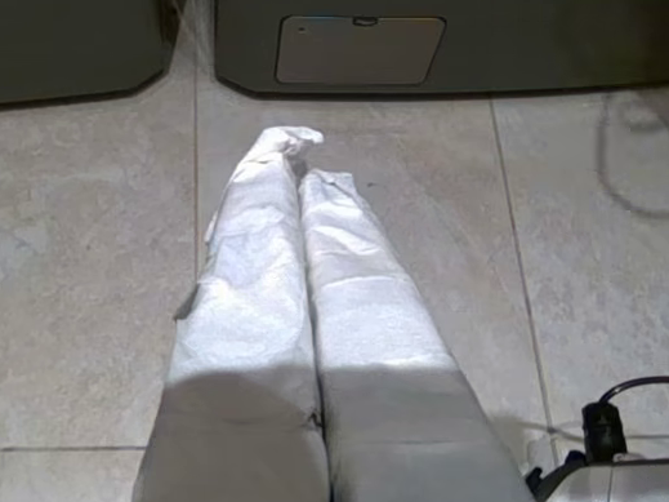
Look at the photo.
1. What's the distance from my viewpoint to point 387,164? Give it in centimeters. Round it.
About 97 cm
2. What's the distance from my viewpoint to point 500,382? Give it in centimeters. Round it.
About 88 cm
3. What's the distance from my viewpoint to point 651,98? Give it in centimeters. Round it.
About 105 cm
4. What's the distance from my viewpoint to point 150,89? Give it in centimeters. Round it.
About 98 cm
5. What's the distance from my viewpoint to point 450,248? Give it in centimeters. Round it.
About 94 cm
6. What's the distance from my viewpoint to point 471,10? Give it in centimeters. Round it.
About 86 cm
